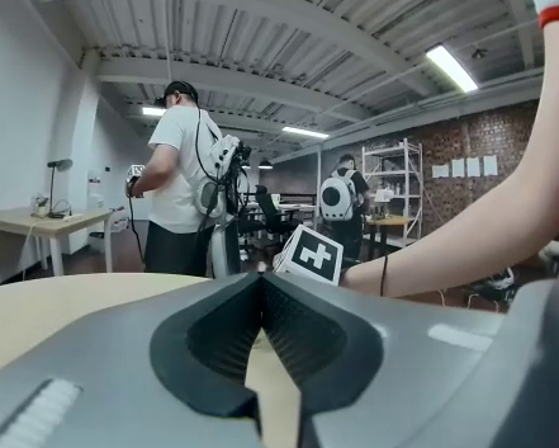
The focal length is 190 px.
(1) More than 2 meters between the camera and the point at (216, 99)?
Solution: yes
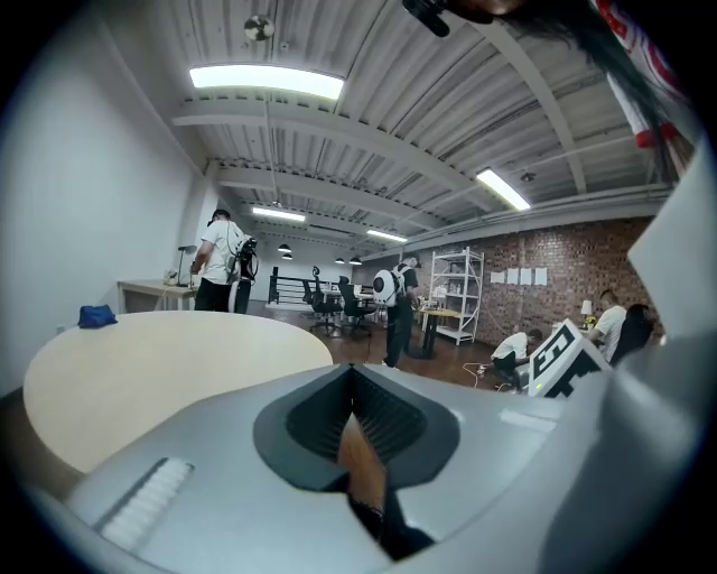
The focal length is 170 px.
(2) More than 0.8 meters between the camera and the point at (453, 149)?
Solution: yes
